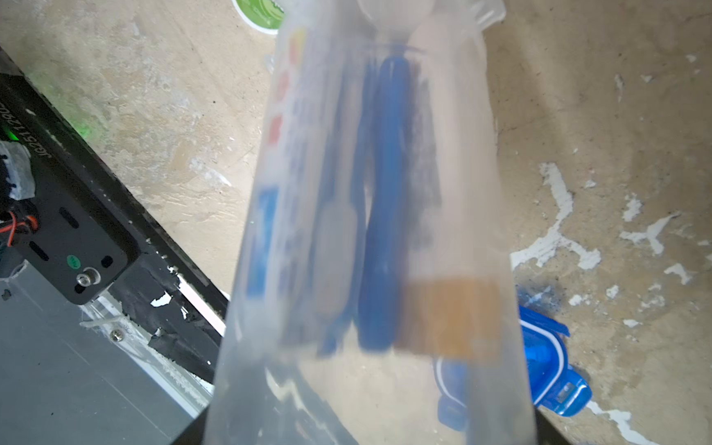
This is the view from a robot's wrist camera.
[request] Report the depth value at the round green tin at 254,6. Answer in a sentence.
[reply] The z-distance from the camera to the round green tin at 254,6 is 14.3 cm.
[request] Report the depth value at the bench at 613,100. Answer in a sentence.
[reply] The z-distance from the camera to the bench at 613,100 is 13.9 cm.
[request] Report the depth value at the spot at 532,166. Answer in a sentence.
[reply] The z-distance from the camera to the spot at 532,166 is 15.5 cm.
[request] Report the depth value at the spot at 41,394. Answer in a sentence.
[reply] The z-distance from the camera to the spot at 41,394 is 26.2 cm.
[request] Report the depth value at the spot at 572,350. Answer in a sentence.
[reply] The z-distance from the camera to the spot at 572,350 is 18.7 cm.
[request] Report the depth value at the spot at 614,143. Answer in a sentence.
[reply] The z-distance from the camera to the spot at 614,143 is 14.5 cm.
